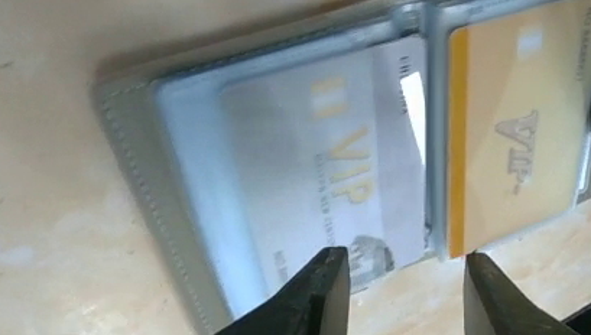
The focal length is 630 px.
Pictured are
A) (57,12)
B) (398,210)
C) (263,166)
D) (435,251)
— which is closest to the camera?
(57,12)

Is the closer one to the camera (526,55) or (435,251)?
(526,55)

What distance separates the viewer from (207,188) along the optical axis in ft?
0.541

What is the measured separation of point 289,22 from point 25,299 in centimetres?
10.3

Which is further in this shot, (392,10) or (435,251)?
(435,251)

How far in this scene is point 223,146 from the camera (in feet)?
0.521

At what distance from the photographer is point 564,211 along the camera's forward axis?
21.8 cm

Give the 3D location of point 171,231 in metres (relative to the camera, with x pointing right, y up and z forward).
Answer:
(-0.034, -0.018, 0.183)

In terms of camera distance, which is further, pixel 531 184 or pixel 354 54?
pixel 531 184

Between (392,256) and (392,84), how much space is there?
64 mm

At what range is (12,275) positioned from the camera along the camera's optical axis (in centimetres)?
17.5

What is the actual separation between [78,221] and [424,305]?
135mm

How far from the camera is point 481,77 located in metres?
0.169

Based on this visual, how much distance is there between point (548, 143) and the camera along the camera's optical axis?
194 millimetres

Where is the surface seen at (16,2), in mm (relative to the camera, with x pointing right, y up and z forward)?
(-55, 33, 138)

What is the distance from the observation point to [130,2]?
14.4cm

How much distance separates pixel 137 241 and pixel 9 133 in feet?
0.149

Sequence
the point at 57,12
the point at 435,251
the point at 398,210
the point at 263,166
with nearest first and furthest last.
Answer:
the point at 57,12
the point at 263,166
the point at 398,210
the point at 435,251

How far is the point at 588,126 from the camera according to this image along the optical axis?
0.197 m

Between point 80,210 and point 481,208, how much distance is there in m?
0.119

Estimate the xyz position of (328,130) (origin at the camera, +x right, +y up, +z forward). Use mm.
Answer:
(9, 10, 166)

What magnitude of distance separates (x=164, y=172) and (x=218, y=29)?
4.1cm

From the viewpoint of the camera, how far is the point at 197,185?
16.3 cm
